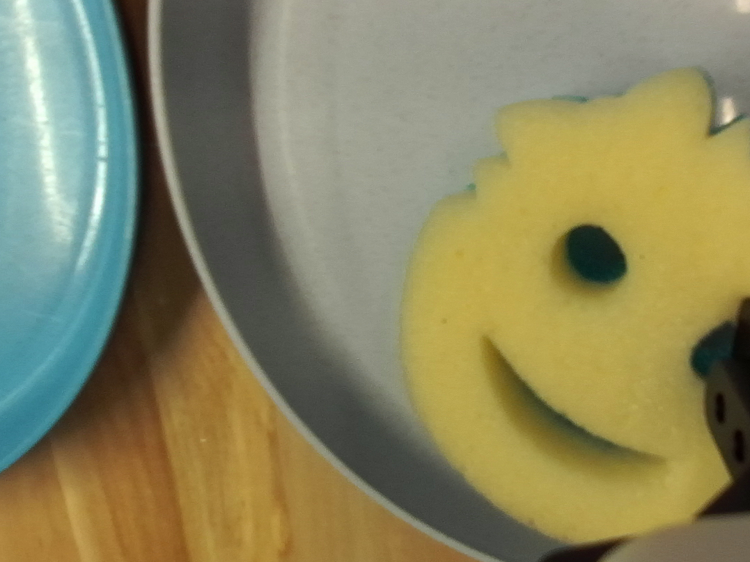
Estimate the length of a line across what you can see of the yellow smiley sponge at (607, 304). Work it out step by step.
True span ≈ 9.6 cm
Edge pixels: (480, 491), (731, 123)
Apparent span = √((731 − 480)² + (491 − 123)²) = 445 px
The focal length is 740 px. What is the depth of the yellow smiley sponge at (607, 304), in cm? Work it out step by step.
Depth = focal length × true span / apparent span = 740 × 9.6 / 445 = 16.0 cm
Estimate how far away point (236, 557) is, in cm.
23.8
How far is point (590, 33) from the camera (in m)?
0.18
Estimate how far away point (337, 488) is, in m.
0.23
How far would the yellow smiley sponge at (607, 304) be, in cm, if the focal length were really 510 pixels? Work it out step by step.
Depth = focal length × true span / apparent span = 510 × 9.6 / 445 = 11.0 cm
